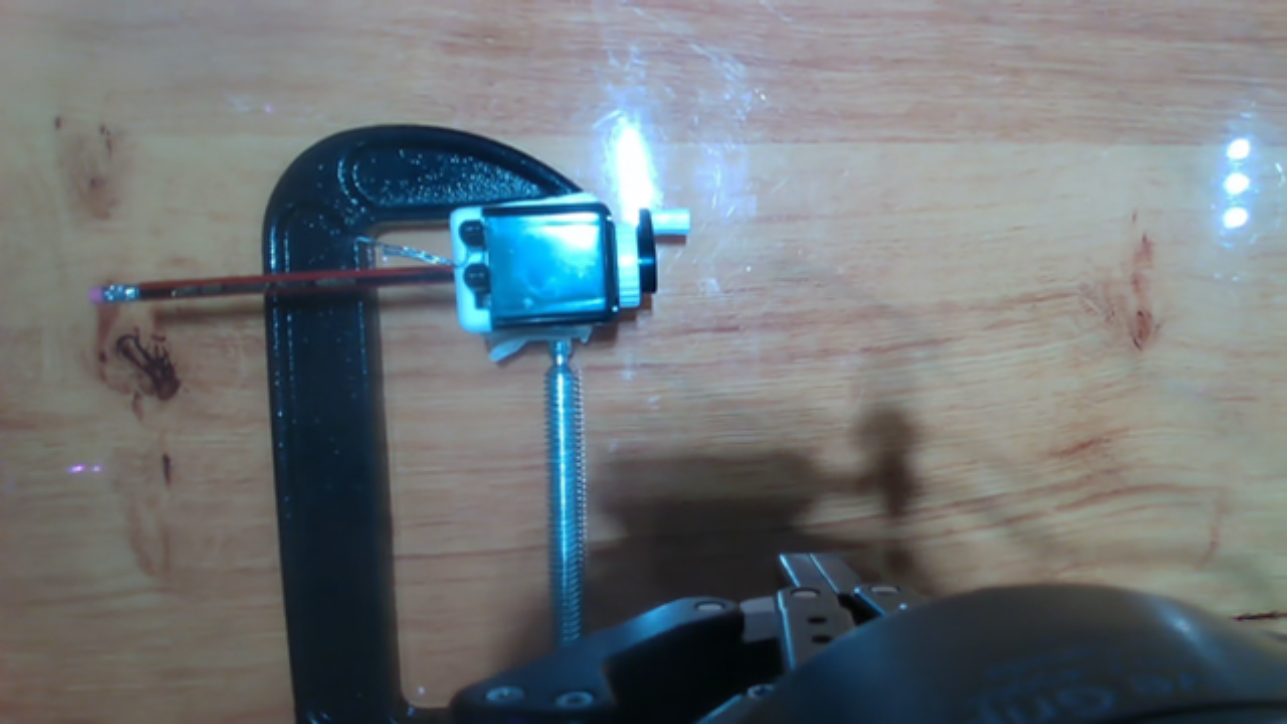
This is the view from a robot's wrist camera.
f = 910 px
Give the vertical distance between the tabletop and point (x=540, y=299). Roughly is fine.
78 mm
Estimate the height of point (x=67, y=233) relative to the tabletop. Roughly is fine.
0 mm
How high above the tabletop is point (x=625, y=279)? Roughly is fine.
66 mm
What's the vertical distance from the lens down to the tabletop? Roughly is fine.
412 mm
